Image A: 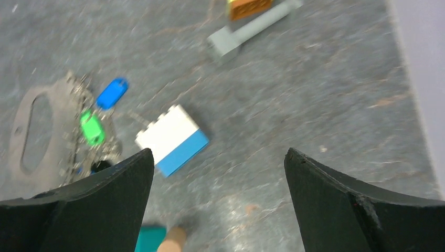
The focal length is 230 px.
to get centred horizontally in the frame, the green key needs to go right.
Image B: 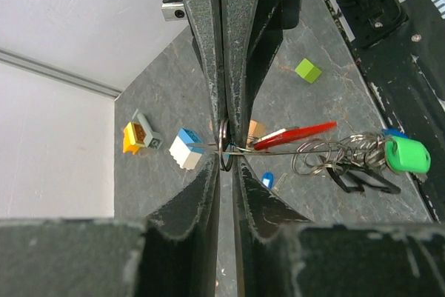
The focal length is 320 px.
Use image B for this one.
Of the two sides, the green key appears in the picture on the right.
